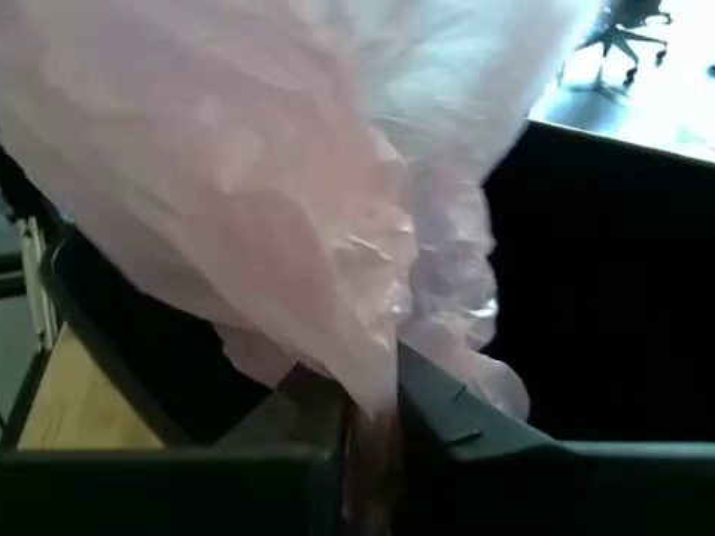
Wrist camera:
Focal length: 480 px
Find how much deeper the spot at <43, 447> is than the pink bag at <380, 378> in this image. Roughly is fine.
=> 0.33 m
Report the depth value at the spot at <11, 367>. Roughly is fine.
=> 0.50 m
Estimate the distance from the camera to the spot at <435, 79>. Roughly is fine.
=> 0.12 m
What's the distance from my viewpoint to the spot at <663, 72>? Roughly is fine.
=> 3.02 m
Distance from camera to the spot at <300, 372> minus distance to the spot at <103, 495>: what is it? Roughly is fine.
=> 0.05 m
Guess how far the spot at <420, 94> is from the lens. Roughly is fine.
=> 0.11 m
